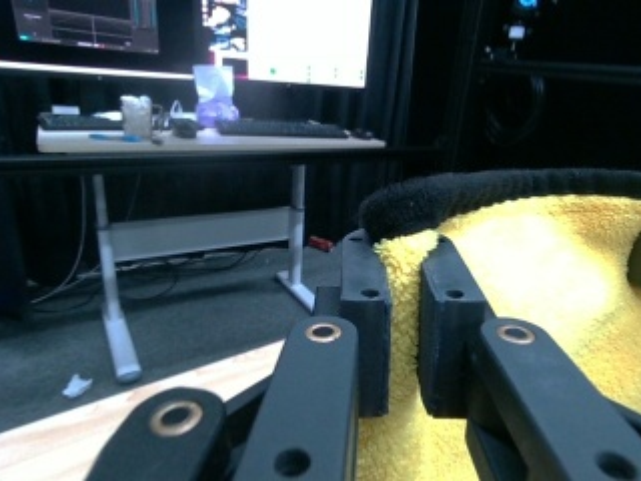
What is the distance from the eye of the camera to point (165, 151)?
1096mm

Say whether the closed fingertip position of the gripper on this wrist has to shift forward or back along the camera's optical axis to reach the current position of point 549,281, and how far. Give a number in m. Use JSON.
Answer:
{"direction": "forward", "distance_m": 0.027}

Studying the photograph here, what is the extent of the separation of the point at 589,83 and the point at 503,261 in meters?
1.291

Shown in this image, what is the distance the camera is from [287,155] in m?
1.181

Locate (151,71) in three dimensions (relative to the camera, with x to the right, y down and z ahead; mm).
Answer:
(-554, -557, 1469)

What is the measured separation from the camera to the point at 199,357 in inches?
59.53

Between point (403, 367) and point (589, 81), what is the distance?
4.411 feet

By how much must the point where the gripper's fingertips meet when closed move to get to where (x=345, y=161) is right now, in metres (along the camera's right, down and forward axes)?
(0.058, -0.240, 1.167)

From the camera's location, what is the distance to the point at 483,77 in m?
1.383

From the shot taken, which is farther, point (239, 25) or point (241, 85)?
point (241, 85)

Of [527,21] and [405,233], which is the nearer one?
[405,233]

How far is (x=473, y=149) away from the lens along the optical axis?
1.472 meters

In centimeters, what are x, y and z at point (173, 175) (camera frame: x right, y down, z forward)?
(-63.8, -28.4, 194.5)

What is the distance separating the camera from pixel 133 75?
1447 millimetres

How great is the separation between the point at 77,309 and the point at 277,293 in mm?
773

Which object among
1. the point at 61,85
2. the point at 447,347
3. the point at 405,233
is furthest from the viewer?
the point at 61,85

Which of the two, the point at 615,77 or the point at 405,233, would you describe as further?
the point at 615,77

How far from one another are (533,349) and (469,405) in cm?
1.8

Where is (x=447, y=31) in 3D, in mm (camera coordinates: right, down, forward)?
(427, -701, 1424)

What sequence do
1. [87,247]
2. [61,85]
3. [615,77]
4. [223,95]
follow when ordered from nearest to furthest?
[615,77]
[223,95]
[61,85]
[87,247]

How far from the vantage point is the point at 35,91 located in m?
1.635

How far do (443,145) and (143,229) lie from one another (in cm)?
110.7

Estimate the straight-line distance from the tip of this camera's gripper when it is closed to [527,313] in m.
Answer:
0.052

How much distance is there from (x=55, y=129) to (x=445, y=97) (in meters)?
1.182

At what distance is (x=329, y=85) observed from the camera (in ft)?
5.535

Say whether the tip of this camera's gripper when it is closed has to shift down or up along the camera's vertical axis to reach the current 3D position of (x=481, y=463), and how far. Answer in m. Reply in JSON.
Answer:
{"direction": "down", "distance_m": 0.028}

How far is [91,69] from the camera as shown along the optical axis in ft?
4.516
